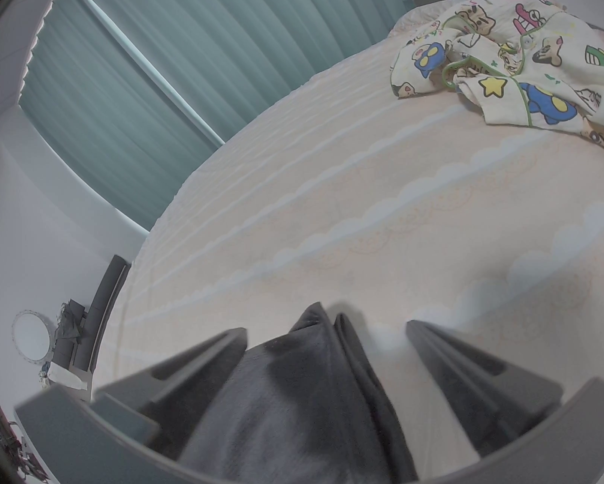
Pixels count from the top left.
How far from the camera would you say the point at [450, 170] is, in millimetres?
That's 104 millimetres.
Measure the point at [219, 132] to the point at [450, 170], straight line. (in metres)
I'd say 1.60 metres.
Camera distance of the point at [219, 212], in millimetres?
Roughly 323 millimetres.
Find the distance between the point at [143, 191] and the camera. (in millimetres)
Approximately 1651 millimetres.
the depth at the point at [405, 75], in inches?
About 6 inches from the camera.
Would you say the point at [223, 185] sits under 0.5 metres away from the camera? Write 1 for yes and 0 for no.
1
